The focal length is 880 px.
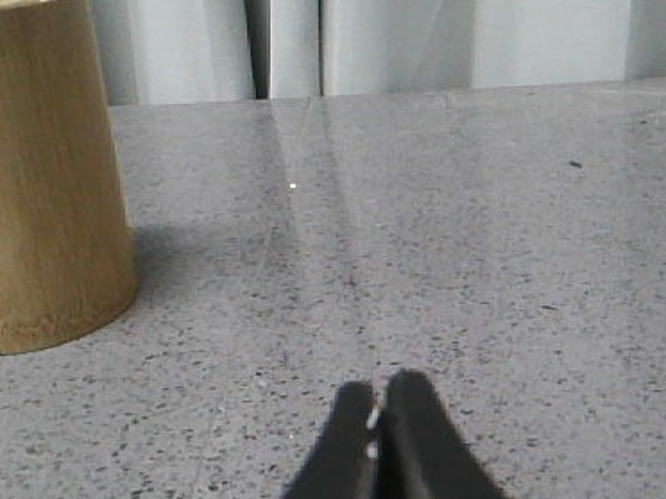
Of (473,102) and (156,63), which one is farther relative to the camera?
(156,63)

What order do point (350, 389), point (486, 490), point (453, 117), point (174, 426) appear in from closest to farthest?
point (486, 490), point (350, 389), point (174, 426), point (453, 117)

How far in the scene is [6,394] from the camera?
321mm

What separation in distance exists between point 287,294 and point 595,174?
204 millimetres

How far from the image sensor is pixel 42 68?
12.23 inches

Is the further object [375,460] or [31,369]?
[31,369]

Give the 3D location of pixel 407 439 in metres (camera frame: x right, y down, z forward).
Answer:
(0.008, 0.020, 0.094)

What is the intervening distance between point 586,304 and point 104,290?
191 mm

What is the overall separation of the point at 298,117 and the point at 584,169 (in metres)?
0.22

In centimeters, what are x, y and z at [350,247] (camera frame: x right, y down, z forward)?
(0.8, -0.1, 41.7)

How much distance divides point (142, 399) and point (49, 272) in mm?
64

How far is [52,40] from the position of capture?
0.31m

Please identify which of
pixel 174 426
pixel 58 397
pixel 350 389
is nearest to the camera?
pixel 350 389

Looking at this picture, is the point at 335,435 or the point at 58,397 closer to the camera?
the point at 335,435

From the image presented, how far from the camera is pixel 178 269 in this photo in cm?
40.7

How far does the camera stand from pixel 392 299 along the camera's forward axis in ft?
1.20

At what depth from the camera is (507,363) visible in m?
0.31

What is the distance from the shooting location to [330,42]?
26.50 inches

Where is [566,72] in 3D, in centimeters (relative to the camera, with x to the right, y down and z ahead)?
(18.4, -14.0, 68.2)

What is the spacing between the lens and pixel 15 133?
312 millimetres

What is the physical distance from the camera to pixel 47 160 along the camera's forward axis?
0.32 metres

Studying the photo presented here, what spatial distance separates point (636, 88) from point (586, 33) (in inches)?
2.43

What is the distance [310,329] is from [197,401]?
0.06 m
